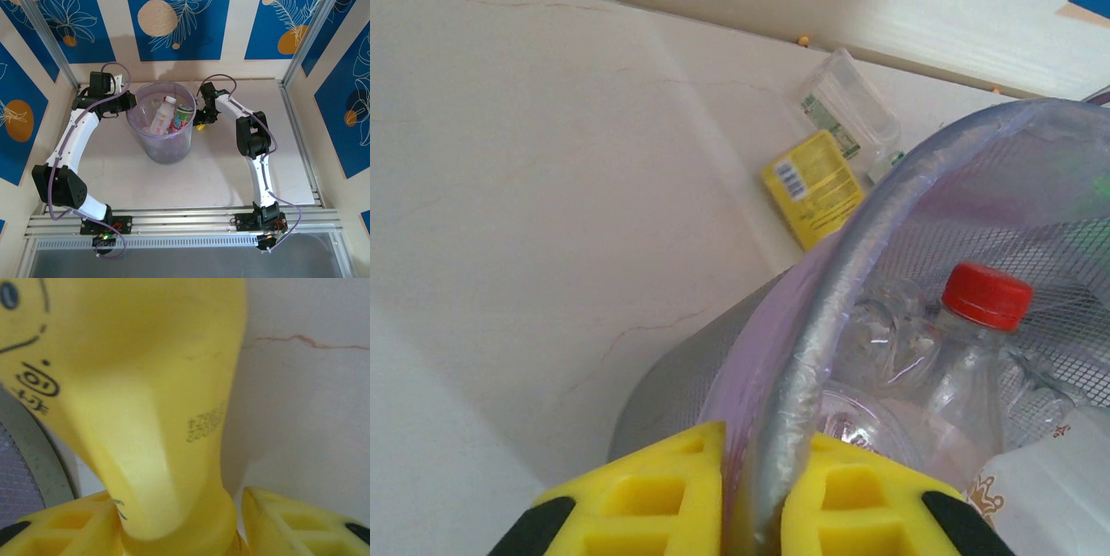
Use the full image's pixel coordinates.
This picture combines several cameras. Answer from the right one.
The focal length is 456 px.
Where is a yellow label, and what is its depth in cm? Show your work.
Location: (815, 186)
Endpoints: (779, 210), (849, 168)
Span in pixels = √((849 - 779)² + (210 - 168)²) = 82 px
Actual span ≈ 6.9 cm
Distance from the camera = focal length · actual span / span in pixels = 456 · 6.9 / 82 = 38.4 cm
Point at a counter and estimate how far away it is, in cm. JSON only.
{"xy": [543, 174], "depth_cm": 33.9}
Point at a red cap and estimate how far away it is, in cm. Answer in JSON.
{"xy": [983, 296], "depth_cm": 18.6}
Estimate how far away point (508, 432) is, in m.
0.289
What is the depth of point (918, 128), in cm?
54.1
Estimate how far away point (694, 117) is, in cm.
40.9
